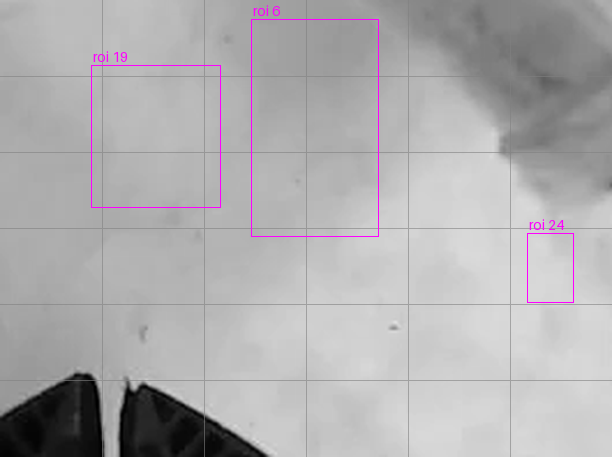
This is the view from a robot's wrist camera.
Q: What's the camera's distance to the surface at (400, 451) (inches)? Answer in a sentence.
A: The distance between the lens and the surface at (400, 451) is 6.9 inches.
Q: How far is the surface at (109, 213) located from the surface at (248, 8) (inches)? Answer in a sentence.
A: The surface at (248, 8) lies at a distance from the surface at (109, 213) of about 1.7 inches.
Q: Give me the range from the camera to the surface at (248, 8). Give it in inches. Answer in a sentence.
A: The depth of the surface at (248, 8) is 7.0 inches.
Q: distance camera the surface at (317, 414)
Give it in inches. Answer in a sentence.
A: The z-distance from the camera to the surface at (317, 414) is 6.7 inches.
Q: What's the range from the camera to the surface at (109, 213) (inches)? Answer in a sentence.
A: Measured from the camera, the surface at (109, 213) is 6.5 inches away.
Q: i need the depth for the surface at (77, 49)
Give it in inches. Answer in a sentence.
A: Relative to the camera, the surface at (77, 49) sits at a depth of 6.6 inches.
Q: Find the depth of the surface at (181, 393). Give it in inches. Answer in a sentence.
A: The distance between the camera and the surface at (181, 393) comes out to 6.4 inches.
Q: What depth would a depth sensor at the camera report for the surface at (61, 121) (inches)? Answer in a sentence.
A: From the lens, the surface at (61, 121) is about 6.5 inches away.
